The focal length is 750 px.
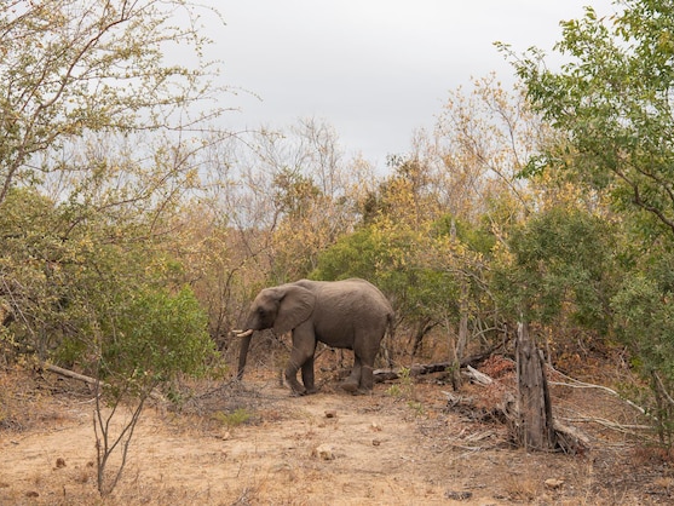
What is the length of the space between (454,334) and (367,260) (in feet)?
9.02

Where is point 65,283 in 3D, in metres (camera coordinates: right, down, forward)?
(-2.51, 0.29, 6.86)

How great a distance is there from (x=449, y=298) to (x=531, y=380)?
19.4 feet

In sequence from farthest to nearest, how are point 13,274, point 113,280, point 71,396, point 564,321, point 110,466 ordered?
point 71,396 → point 564,321 → point 110,466 → point 113,280 → point 13,274

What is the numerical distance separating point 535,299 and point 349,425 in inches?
173

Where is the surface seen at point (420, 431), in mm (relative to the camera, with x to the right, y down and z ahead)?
(1288, 2756, 11529)

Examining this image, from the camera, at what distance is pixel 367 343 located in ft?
51.6

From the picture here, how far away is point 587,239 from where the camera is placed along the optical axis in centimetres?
870

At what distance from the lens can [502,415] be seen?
37.5 ft

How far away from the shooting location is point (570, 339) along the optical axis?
13120 mm

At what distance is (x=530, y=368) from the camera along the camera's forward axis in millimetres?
10041

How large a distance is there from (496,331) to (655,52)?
10.1 m

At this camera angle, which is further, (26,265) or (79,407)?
(79,407)

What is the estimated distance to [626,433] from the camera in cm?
1041

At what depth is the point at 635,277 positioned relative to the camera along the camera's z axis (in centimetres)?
795

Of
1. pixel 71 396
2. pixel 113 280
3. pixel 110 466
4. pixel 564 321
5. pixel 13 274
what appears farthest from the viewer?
pixel 71 396

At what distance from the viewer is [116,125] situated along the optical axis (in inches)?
299

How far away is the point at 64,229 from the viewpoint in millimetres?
7109

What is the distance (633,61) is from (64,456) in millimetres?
8560

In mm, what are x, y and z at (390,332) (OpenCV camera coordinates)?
(1251, 1864, 17553)

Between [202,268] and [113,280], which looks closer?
[113,280]

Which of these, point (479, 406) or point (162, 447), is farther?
point (479, 406)

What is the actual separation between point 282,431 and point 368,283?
5584 mm
